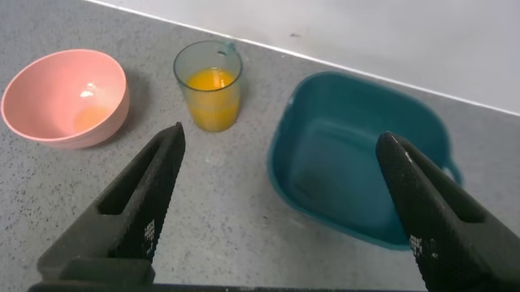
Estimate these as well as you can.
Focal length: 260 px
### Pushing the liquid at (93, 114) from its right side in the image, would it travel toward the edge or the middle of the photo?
The edge

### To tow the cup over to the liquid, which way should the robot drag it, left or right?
Left

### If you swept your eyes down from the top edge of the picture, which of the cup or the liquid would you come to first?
The cup

